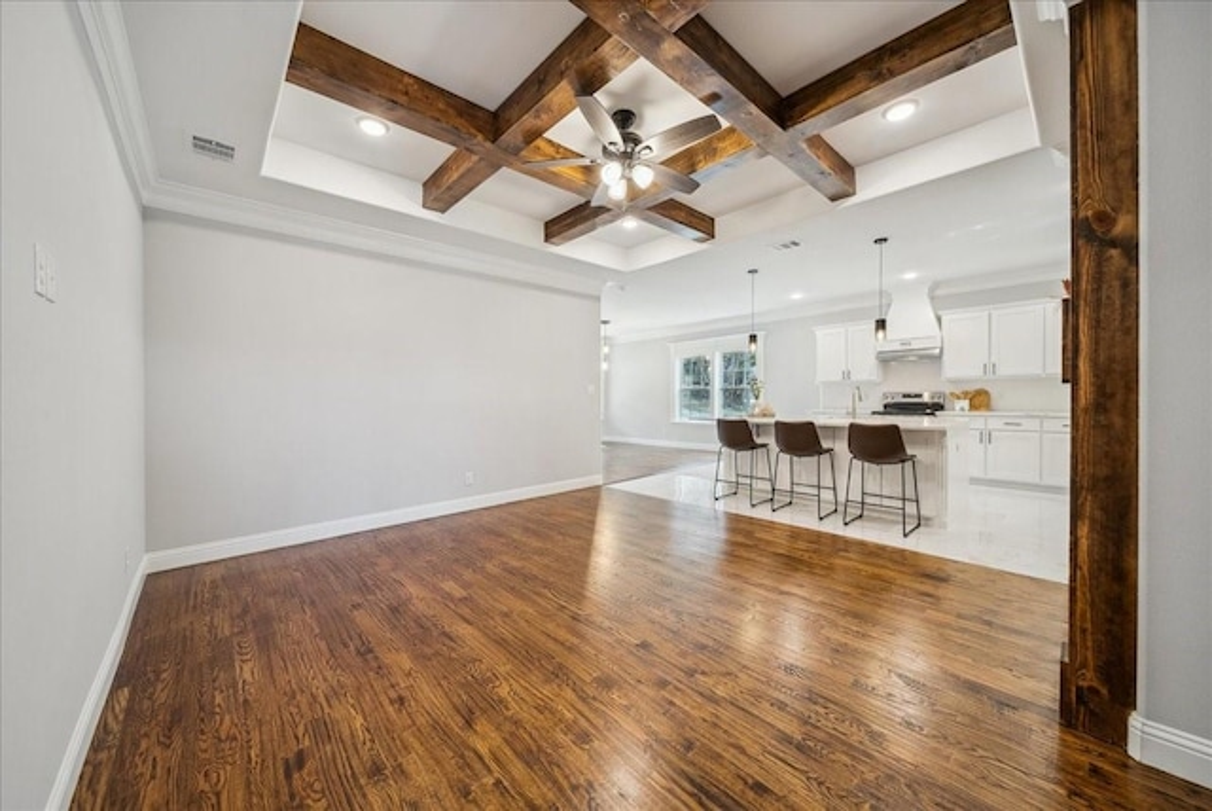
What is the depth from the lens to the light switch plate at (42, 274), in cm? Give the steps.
Edge pixels: (39, 245), (41, 297)
Actual size across the line of sight ≈ 14.8 cm
Apparent size = √((41 - 39)² + (297 - 245)²) = 52 px
Focal length ≈ 450 px
Depth = focal length × actual size / apparent size = 450 × 14.8 / 52 = 128.1 cm
